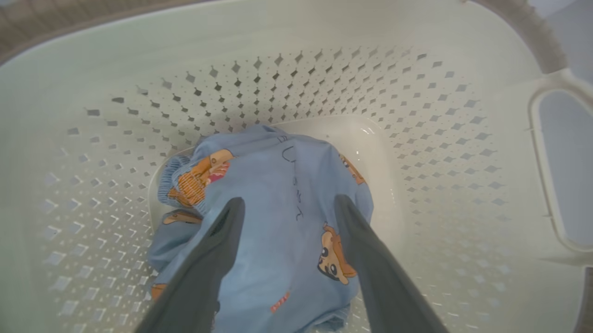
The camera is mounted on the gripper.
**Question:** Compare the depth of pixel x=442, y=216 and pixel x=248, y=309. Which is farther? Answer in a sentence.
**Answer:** Of pixel x=442, y=216 and pixel x=248, y=309, the one sitting further away is pixel x=442, y=216.

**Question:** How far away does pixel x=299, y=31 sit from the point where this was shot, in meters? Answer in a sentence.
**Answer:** From where the picture was taken, pixel x=299, y=31 is about 0.112 meters away.

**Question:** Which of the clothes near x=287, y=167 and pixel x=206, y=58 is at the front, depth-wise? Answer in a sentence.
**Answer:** Of the clothes near x=287, y=167 and pixel x=206, y=58, the one in front from the camera's view is pixel x=206, y=58.

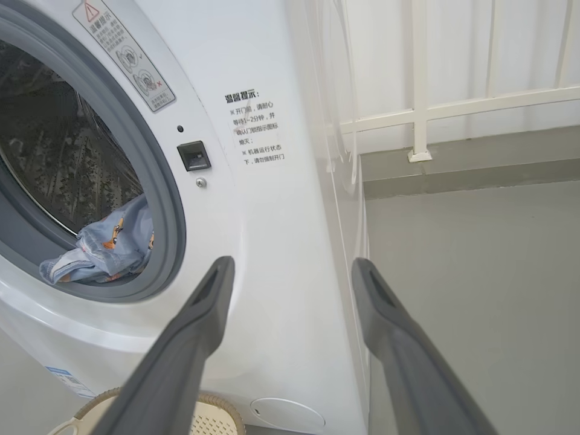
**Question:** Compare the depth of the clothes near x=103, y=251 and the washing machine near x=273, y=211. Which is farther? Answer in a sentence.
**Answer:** Of the clothes near x=103, y=251 and the washing machine near x=273, y=211, the one sitting further away is the clothes.

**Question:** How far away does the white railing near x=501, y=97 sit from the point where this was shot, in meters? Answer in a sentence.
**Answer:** From where the picture was taken, the white railing near x=501, y=97 is about 0.820 meters away.

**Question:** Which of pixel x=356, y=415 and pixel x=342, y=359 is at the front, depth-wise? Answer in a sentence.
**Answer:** Of pixel x=356, y=415 and pixel x=342, y=359, the one in front from the camera's view is pixel x=342, y=359.

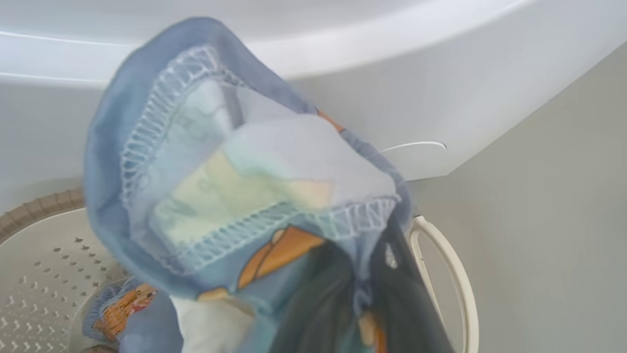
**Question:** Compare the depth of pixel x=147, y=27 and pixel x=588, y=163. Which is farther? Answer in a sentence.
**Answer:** Of pixel x=147, y=27 and pixel x=588, y=163, the one sitting further away is pixel x=588, y=163.

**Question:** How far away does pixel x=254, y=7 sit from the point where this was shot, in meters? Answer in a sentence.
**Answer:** From where the picture was taken, pixel x=254, y=7 is about 0.181 meters away.

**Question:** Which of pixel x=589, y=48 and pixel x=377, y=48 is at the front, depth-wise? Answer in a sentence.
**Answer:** Of pixel x=589, y=48 and pixel x=377, y=48, the one in front from the camera's view is pixel x=377, y=48.

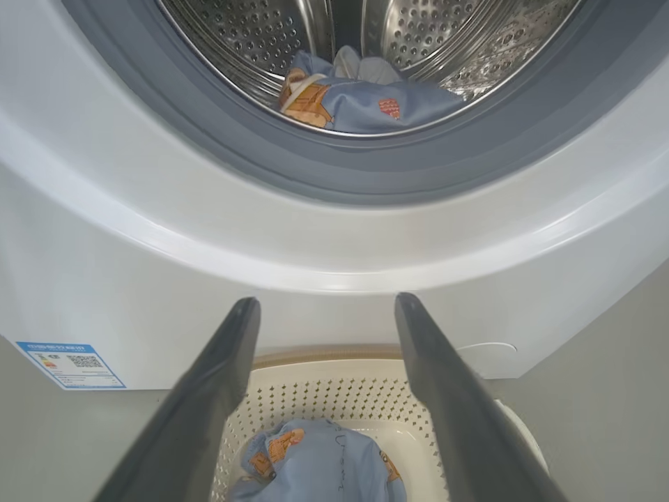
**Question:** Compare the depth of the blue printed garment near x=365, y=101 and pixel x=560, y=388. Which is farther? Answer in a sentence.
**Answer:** Of the blue printed garment near x=365, y=101 and pixel x=560, y=388, the one sitting further away is pixel x=560, y=388.

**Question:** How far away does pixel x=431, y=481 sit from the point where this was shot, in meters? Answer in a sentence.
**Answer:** From where the picture was taken, pixel x=431, y=481 is about 0.380 meters away.

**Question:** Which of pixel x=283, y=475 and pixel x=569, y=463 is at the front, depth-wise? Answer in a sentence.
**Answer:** Of pixel x=283, y=475 and pixel x=569, y=463, the one in front from the camera's view is pixel x=283, y=475.

